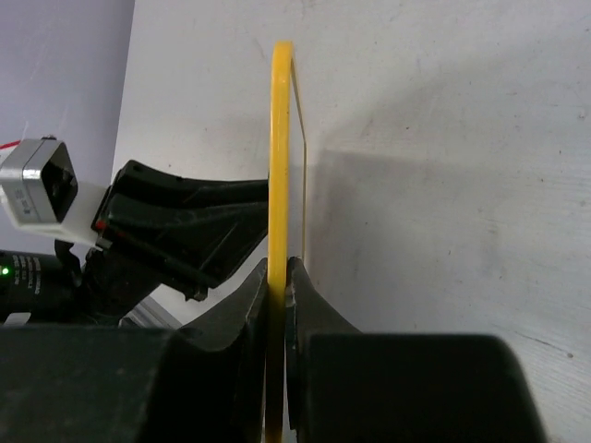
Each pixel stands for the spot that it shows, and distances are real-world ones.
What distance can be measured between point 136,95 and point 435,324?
2.114 feet

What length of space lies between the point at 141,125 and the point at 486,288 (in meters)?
0.605

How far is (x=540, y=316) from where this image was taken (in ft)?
0.674

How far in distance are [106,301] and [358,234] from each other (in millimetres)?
213

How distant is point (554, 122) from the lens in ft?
0.676

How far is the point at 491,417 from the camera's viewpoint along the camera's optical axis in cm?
3.0

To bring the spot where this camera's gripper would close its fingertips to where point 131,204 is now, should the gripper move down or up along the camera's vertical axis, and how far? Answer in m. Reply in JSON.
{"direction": "up", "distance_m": 0.032}

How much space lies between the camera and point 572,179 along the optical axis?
19.9cm

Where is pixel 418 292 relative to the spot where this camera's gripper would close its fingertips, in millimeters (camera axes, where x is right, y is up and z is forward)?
(94, -30, 109)

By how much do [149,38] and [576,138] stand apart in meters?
0.663

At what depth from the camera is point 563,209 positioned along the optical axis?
201mm

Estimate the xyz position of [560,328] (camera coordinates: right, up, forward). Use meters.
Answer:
(0.147, -0.056, 0.199)

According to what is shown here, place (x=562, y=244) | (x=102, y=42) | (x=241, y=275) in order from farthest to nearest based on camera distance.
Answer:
1. (x=102, y=42)
2. (x=241, y=275)
3. (x=562, y=244)

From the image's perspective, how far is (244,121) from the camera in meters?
0.419

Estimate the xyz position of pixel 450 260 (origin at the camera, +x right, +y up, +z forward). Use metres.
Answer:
(0.104, -0.023, 0.244)

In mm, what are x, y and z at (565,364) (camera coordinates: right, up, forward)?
(148, -75, 196)

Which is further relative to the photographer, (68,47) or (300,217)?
(68,47)

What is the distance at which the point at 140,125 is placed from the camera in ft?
2.090

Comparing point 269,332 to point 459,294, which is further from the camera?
point 459,294

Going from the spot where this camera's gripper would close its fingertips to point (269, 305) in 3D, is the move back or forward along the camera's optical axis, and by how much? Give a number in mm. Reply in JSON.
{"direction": "back", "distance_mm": 41}

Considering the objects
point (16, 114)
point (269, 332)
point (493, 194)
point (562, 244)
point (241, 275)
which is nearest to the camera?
point (269, 332)

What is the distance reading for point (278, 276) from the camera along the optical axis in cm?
11.0

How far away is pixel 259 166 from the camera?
1.290 feet

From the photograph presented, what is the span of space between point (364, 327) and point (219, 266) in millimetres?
125

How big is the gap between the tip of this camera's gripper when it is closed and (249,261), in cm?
25.3

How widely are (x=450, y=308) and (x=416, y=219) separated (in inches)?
2.60

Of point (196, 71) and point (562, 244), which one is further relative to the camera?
point (196, 71)
